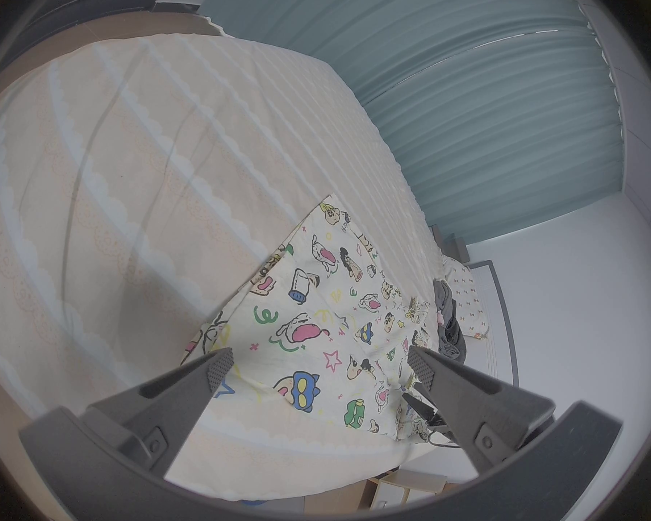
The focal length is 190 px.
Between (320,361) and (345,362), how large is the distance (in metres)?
0.041

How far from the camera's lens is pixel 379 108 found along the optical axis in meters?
1.054

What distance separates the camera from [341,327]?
0.216m

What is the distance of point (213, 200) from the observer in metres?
0.162

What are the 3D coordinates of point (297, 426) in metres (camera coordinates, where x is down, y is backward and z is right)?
(0.174, -0.156, -0.027)

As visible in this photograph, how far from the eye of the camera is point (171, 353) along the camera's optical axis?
101 mm

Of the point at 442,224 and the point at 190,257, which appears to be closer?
the point at 190,257

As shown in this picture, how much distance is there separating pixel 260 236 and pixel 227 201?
5.0 centimetres

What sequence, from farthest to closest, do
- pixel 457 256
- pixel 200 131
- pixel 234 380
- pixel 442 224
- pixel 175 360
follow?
1. pixel 442 224
2. pixel 457 256
3. pixel 200 131
4. pixel 234 380
5. pixel 175 360

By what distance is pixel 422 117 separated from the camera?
1.024m

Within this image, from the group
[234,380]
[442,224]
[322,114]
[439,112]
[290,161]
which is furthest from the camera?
[442,224]

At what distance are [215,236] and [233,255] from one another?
2.4 centimetres

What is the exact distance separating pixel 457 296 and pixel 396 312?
1.124 m

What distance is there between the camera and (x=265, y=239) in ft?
0.658

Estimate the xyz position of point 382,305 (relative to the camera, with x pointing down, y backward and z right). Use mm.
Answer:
(92, -367, 116)

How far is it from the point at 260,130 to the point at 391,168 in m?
0.822

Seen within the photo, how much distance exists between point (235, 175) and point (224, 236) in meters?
0.077

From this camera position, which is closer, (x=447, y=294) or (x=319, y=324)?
(x=319, y=324)

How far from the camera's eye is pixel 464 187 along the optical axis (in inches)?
51.47

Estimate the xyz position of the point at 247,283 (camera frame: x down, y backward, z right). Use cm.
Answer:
(2.1, -16.2, -7.1)

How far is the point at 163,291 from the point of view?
11.1cm

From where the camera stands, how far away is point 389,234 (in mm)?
531

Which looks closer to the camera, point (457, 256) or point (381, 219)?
point (381, 219)
